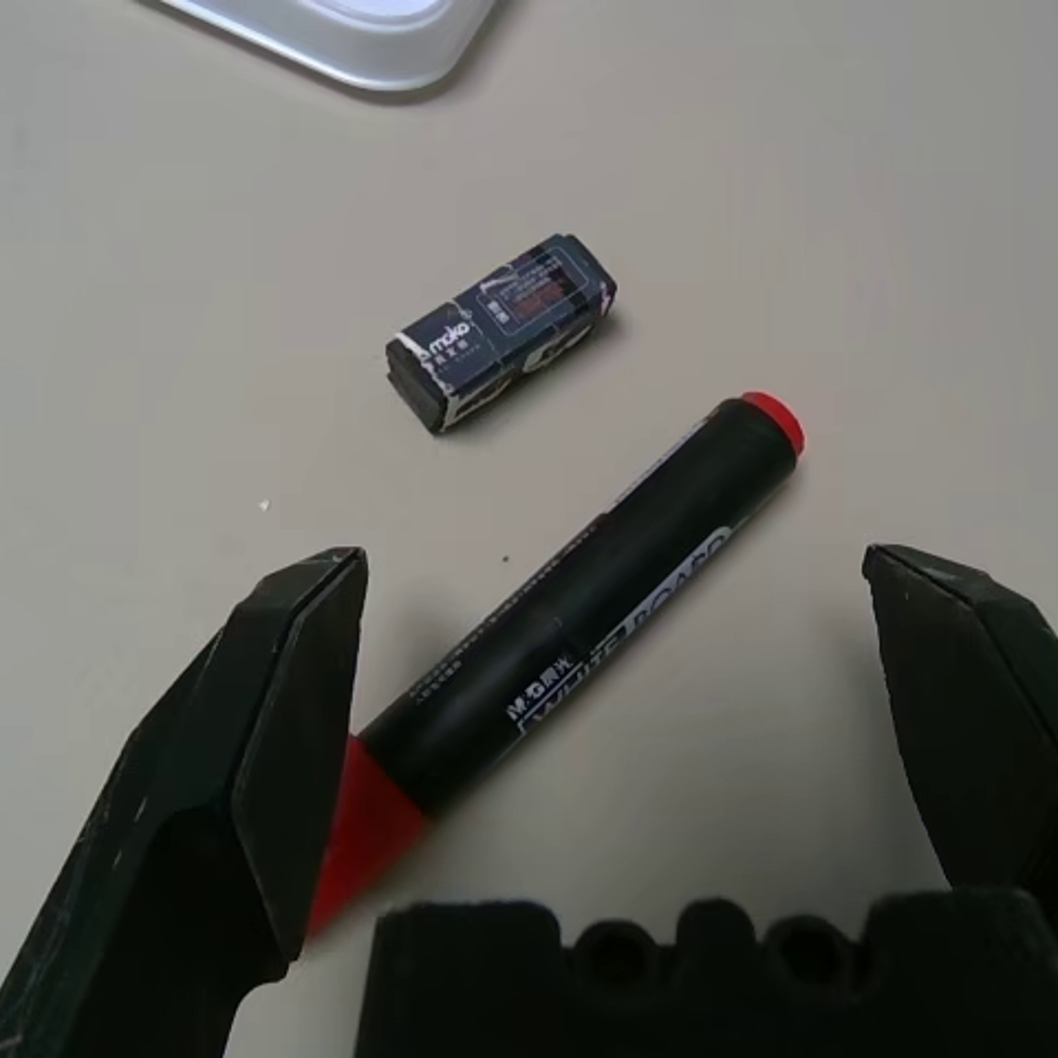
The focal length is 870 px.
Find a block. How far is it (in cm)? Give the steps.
Location: (499, 331)
Opposite edges: (402, 394), (599, 265)
Size in the image = √((599 − 402)² + (394 − 265)²) = 235 px
Actual size ≈ 4.5 cm
Distance = focal length × actual size ÷ size in the image = 870 × 4.5 ÷ 235 = 16.7 cm
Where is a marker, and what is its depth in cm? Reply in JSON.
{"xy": [583, 587], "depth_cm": 14.3}
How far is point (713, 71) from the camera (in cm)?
19.1
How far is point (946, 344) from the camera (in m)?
0.177
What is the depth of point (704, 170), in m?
0.183
